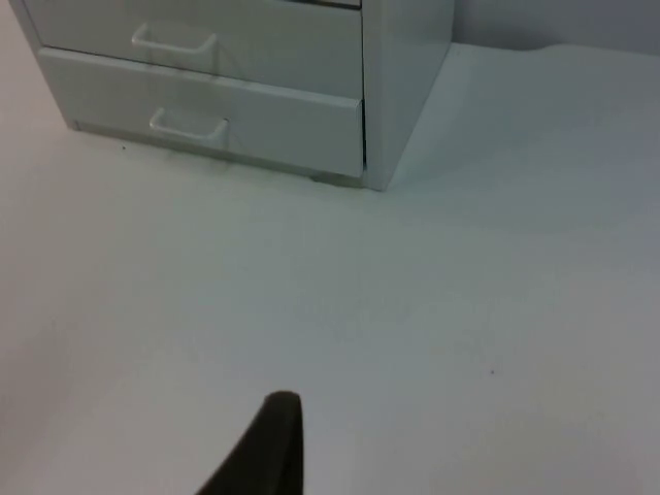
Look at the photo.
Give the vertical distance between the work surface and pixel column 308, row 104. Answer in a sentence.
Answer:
Relative to the work surface, the height of pixel column 308, row 104 is 8.9 cm.
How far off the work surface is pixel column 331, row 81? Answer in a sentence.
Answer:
Relative to the work surface, the height of pixel column 331, row 81 is 11.0 cm.
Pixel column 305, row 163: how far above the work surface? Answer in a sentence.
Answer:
Measured up from the work surface, pixel column 305, row 163 is at 2.4 cm.
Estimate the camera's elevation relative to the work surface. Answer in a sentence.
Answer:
The camera is 39.3 cm above the work surface.
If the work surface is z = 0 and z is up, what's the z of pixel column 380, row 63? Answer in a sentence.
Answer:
Measured up from the work surface, pixel column 380, row 63 is at 13.0 cm.
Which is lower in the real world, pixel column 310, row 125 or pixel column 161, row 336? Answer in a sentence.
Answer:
The one that's lower is pixel column 161, row 336.
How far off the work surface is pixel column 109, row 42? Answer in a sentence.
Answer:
Pixel column 109, row 42 is 11.4 cm above the work surface.
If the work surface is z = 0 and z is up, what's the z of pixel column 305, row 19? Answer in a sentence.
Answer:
Measured up from the work surface, pixel column 305, row 19 is at 15.9 cm.
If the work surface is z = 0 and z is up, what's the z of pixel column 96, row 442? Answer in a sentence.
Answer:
Relative to the work surface, the height of pixel column 96, row 442 is 0.0 cm.
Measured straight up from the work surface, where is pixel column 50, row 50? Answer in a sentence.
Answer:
Measured up from the work surface, pixel column 50, row 50 is at 9.7 cm.
